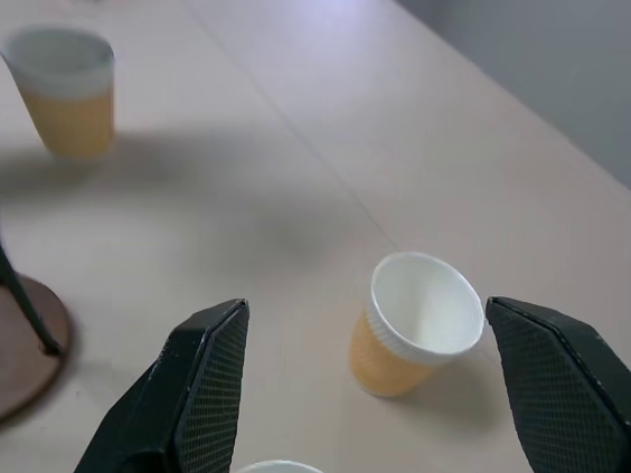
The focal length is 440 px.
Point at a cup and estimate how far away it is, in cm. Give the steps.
Pixel: (420, 321)
Edge pixels: (396, 395), (441, 261)
Size in pixels = √((441 − 396)² + (395 − 261)²) = 141 px
True size ≈ 9.6 cm
Depth = focal length × true size ÷ size in pixels = 440 × 9.6 ÷ 141 = 30.0 cm
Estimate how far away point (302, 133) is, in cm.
47.9
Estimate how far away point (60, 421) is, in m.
0.25
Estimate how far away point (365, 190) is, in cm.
44.4
